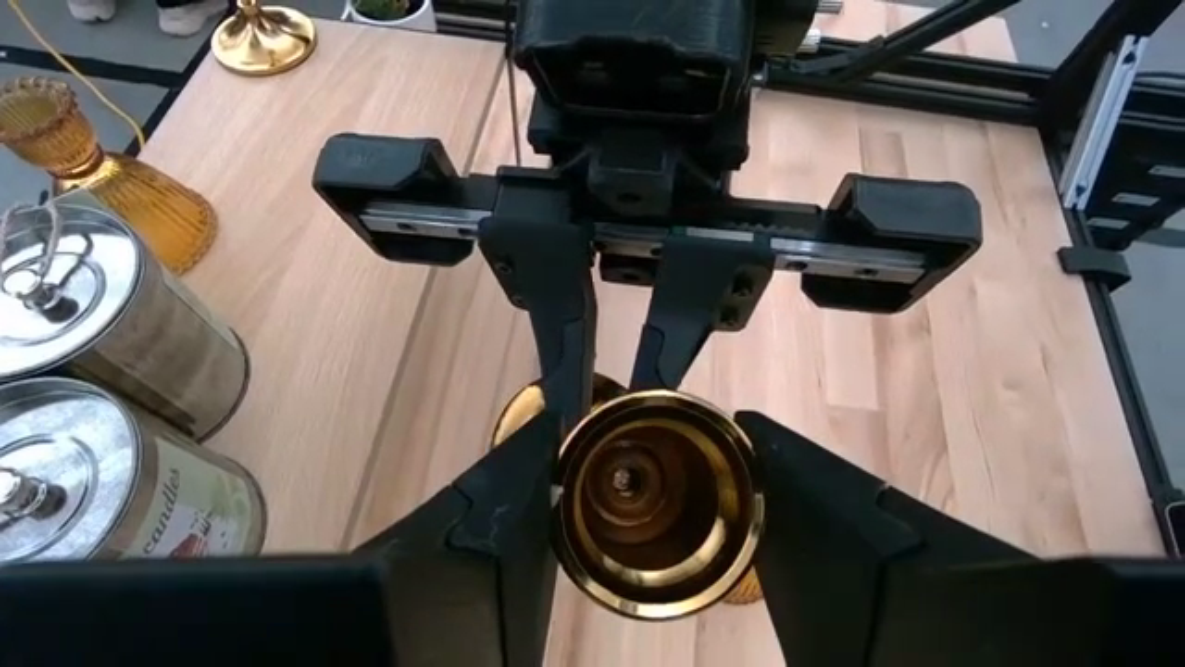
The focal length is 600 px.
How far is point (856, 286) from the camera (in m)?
0.19
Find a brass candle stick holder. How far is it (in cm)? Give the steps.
Position in the image: (265, 39)
Edge pixels: (212, 37), (315, 37)
Size in pixels = 315 − 212 = 103 px
Real size ≈ 6.8 cm
Distance from the camera = focal length × real size ÷ size in pixels = 600 × 6.8 ÷ 103 = 39.6 cm
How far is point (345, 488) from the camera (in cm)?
27.5
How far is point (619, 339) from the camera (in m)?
0.49
